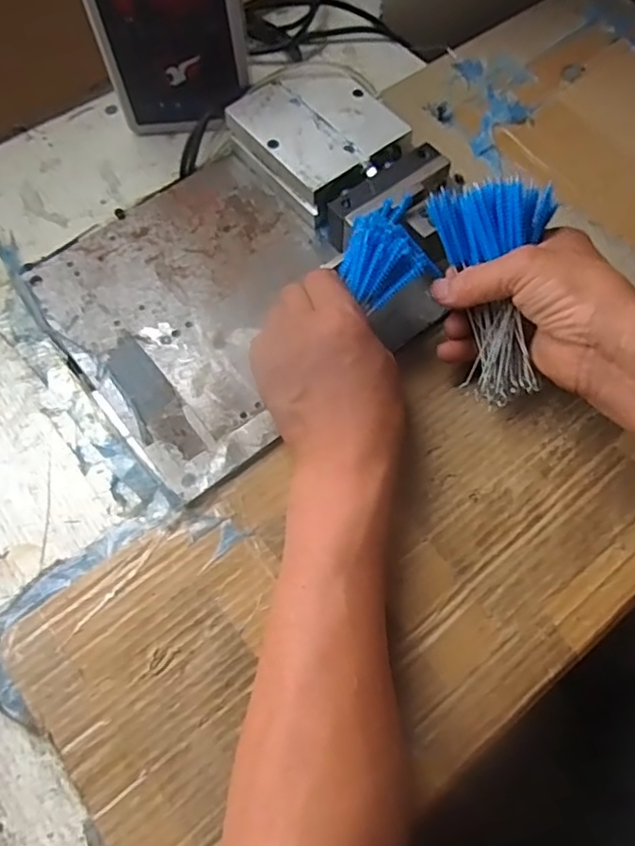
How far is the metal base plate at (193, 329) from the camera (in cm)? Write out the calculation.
Endpoints: (158, 476), (426, 282)
Physical span ~ 24.1 cm
Apparent span = sqrt((426 - 158)**2 + (476 - 282)**2) = 331 px
Focal length ~ 630 px
Depth = focal length * physical span / apparent span = 630 * 24.1 / 331 = 45.9 cm
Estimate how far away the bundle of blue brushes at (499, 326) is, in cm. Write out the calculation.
Endpoints: (486, 181), (534, 392)
Physical span ~ 13.5 cm
Apparent span = sqrt((534 - 486)**2 + (392 - 181)**2) = 216 px
Depth = focal length * physical span / apparent span = 630 * 13.5 / 216 = 39.4 cm
